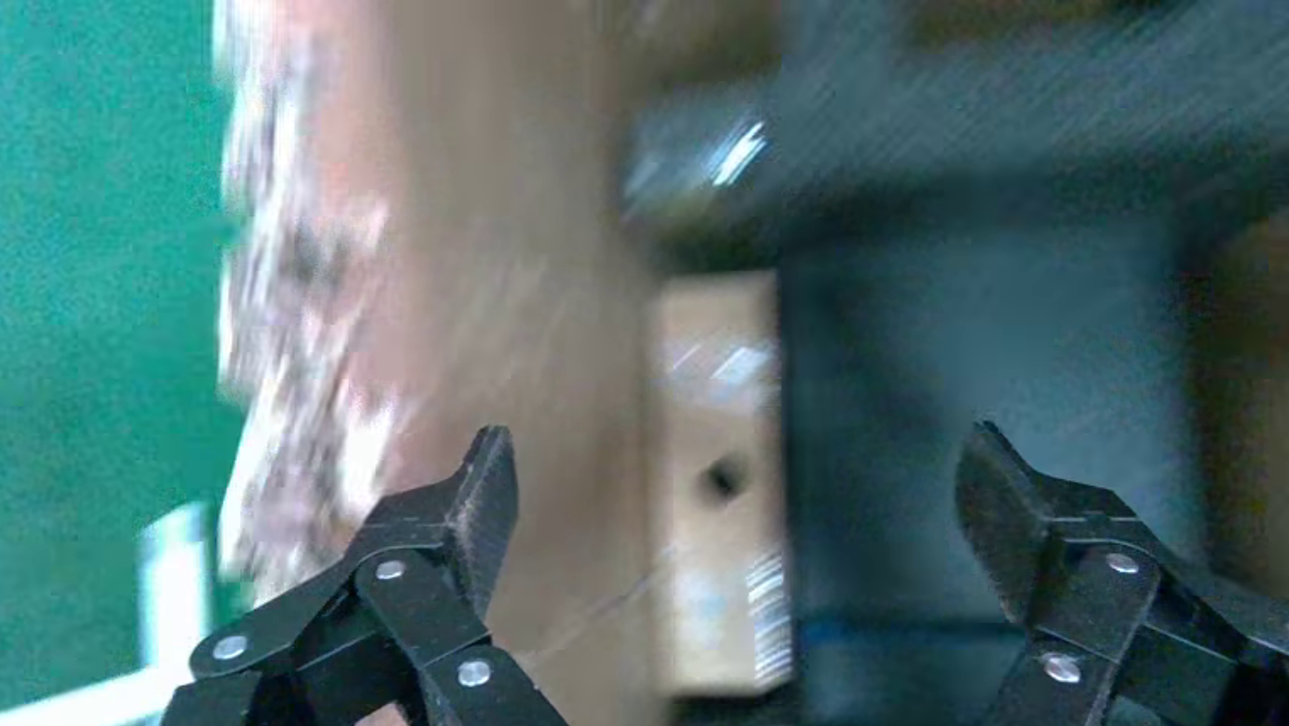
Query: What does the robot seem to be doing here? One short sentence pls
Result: It seems to be moving over a cluttered area, maybe to pick something up, but the blur makes the exact task unclear.
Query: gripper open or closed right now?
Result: Open, jaws apart
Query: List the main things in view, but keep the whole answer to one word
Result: Boxes
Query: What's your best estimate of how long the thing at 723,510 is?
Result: 7.2 inches
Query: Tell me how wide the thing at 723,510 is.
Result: 2.1 inches
